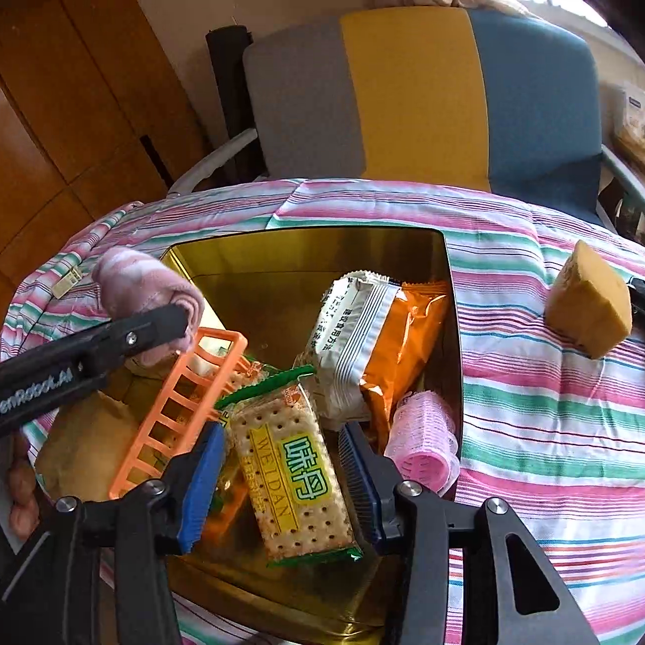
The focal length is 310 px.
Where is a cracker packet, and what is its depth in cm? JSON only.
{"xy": [376, 330], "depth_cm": 15.0}
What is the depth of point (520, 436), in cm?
14.4
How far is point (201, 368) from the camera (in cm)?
19.9
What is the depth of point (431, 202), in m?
0.29
